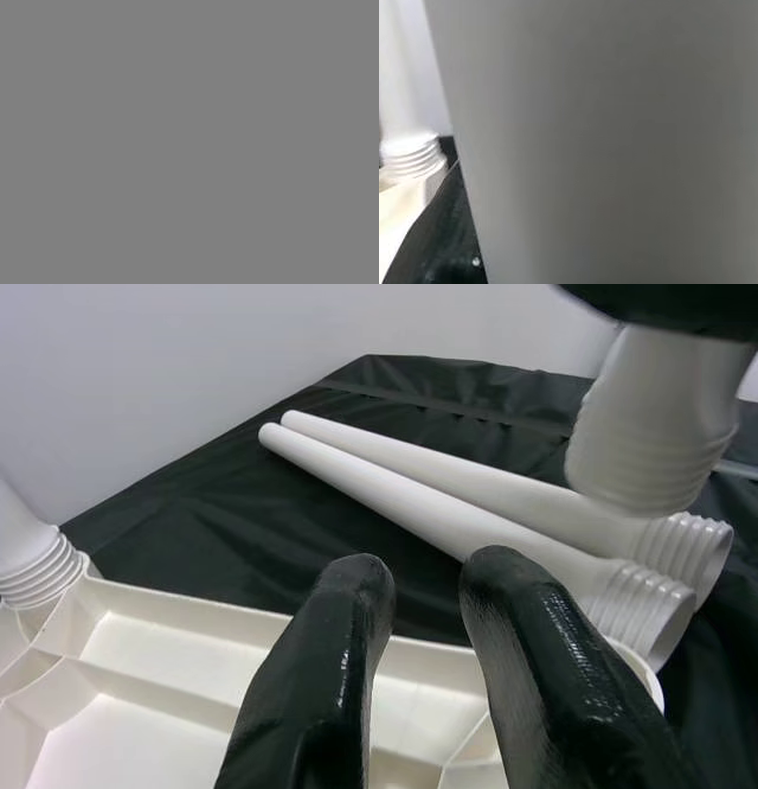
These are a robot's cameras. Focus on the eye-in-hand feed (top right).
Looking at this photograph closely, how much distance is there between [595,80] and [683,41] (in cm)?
1.0

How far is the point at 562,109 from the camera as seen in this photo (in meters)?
0.05

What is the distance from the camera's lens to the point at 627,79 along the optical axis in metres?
0.05

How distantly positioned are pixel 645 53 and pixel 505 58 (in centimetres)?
1.5

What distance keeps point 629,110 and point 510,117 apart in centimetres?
1.4

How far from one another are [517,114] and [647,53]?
0.02m

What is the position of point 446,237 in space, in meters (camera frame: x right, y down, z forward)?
(-0.016, 0.012, 0.062)

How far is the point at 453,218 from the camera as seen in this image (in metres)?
0.06

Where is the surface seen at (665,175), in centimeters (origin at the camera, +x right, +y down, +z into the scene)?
(1.2, 0.4, 5.6)

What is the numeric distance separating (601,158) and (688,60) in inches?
0.59

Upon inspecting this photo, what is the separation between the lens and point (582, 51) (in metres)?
0.05

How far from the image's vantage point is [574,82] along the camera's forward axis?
51 mm

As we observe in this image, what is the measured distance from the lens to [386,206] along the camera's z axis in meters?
0.39

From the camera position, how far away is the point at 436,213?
6.6 centimetres

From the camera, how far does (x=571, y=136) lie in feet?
0.18

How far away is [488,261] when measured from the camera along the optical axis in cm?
6.0

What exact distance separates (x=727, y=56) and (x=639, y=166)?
0.02m

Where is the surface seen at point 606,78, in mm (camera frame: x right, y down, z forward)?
(4, -7, 50)
